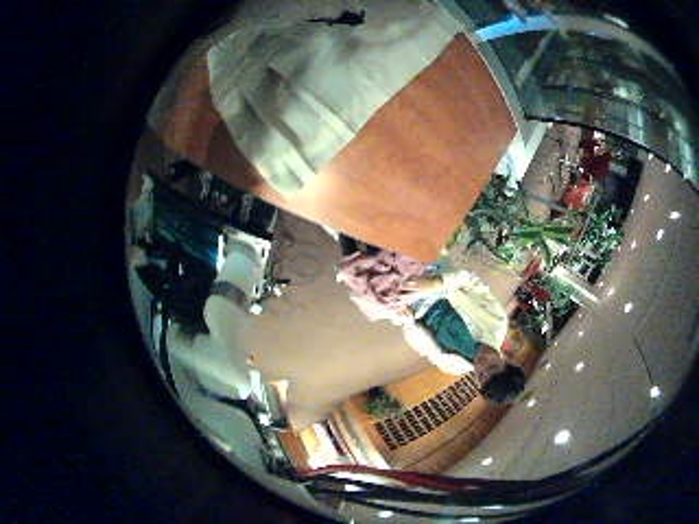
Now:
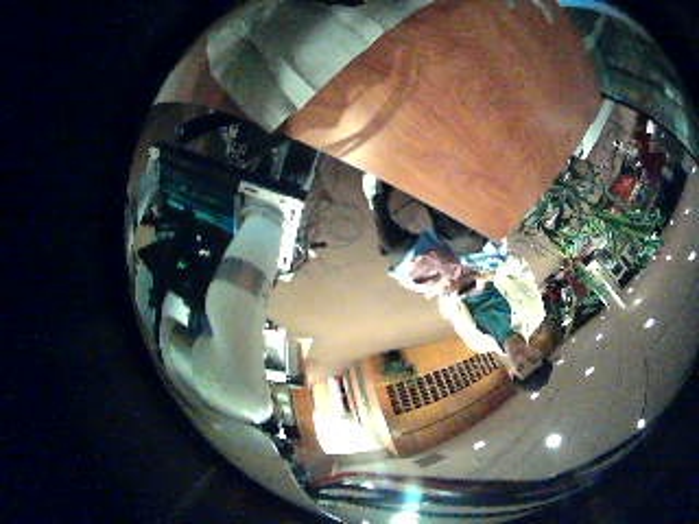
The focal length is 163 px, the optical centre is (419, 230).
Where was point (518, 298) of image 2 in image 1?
[472, 308]
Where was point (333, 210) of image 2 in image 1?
[295, 248]
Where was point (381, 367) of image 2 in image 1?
[364, 407]
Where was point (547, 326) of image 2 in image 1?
[527, 336]
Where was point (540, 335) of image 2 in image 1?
[523, 346]
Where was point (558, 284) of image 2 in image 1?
[527, 295]
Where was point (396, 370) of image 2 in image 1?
[381, 406]
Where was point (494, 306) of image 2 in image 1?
[451, 322]
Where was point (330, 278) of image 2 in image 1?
[297, 315]
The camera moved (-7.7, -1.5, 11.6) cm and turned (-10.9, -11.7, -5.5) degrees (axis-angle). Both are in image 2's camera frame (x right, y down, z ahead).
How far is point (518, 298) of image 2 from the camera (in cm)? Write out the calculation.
In image 1: (472, 308)
Lens distortion: too large to triangulate
Estimated depth ≈ 68.6 cm
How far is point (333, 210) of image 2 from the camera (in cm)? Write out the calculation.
In image 1: (295, 248)
Lens distortion: too large to triangulate
Estimated depth ≈ 100.8 cm
